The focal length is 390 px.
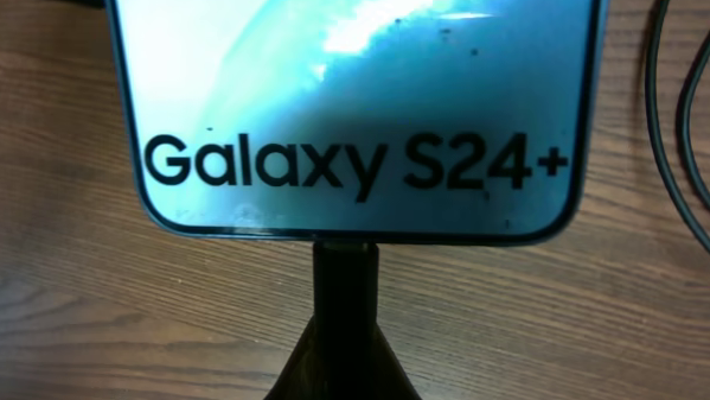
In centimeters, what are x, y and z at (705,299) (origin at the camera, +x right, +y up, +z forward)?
(18.2, -5.2, 20.0)

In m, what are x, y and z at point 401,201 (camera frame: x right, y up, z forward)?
(0.007, 0.000, 0.062)

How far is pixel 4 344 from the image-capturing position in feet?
0.916

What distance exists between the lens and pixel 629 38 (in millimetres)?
199

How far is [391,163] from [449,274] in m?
0.175

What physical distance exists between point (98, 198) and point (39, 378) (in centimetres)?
14.0

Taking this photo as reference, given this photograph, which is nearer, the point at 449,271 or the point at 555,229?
the point at 555,229

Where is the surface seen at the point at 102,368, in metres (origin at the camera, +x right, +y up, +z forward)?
(-0.176, -0.117, 0.266)

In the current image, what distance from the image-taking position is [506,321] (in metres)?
0.217

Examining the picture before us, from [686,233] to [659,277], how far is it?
2.7 centimetres

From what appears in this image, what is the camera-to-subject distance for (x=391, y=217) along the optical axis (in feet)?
0.206

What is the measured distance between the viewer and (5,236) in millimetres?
275

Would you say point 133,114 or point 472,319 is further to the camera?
point 472,319

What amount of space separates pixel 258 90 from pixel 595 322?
225 mm

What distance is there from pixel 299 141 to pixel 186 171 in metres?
0.020

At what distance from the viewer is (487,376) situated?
0.724 ft

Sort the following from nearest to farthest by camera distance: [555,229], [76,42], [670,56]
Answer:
[555,229], [670,56], [76,42]

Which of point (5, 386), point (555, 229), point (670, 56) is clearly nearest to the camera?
point (555, 229)

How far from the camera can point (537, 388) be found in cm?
21.6

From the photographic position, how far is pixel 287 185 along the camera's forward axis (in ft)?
0.207

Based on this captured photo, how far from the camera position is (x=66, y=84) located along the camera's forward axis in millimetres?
260

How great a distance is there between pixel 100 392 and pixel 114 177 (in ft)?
0.494

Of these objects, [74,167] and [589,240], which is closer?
[589,240]
